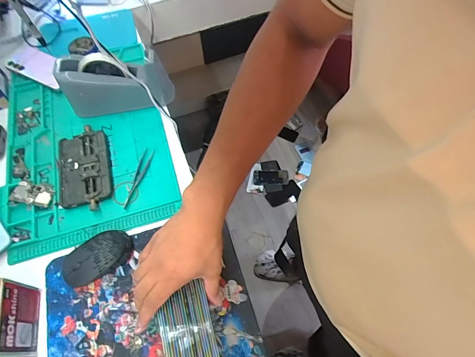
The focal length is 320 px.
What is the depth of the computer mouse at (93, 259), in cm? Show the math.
Edges: (62, 275), (131, 239)
True size across the view ≈ 12.5 cm
Size in pixels = √((131 − 62)² + (275 − 239)²) = 78 px
Depth = focal length × true size ÷ size in pixels = 320 × 12.5 ÷ 78 = 51.3 cm
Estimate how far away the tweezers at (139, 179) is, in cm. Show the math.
Edges: (147, 149), (125, 209)
True size across the view ≈ 11.8 cm
Size in pixels = √((147 − 125)² + (209 − 149)²) = 64 px
Depth = focal length × true size ÷ size in pixels = 320 × 11.8 ÷ 64 = 59.0 cm
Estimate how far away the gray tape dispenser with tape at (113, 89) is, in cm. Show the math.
Edges: (60, 87), (170, 80)
True size across the view ≈ 22.3 cm
Size in pixels = √((170 − 60)² + (87 − 80)²) = 110 px
Depth = focal length × true size ÷ size in pixels = 320 × 22.3 ÷ 110 = 64.9 cm
